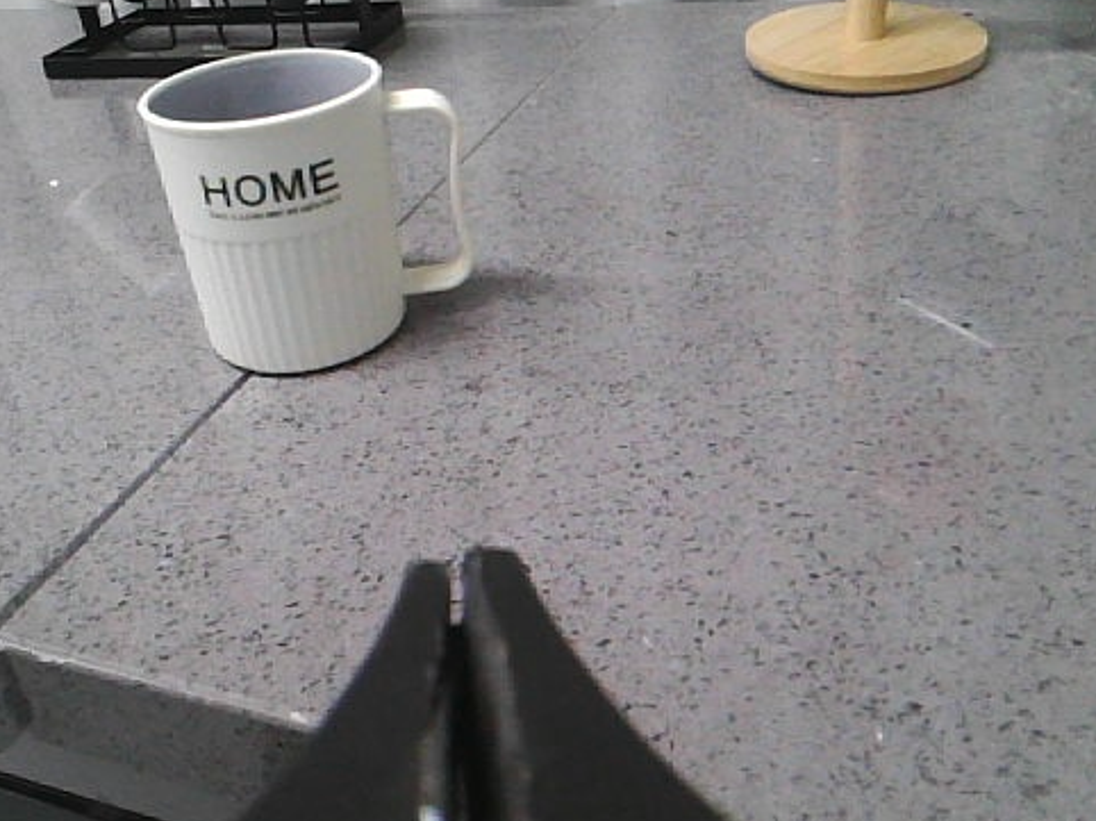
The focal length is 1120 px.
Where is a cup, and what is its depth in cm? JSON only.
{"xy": [269, 142], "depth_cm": 34.9}
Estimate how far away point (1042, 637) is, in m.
0.261
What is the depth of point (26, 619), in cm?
30.4
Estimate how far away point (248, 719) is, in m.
0.269
